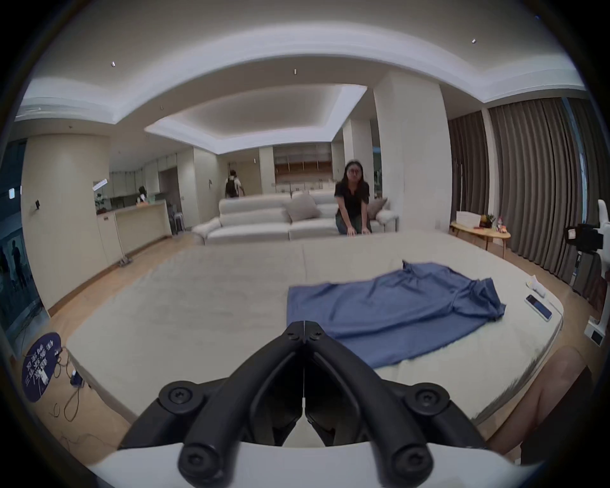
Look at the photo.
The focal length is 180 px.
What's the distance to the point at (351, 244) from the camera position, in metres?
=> 1.02 m, roughly.
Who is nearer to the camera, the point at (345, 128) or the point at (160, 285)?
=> Looks like the point at (160, 285).
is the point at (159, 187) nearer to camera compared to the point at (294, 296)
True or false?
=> False.
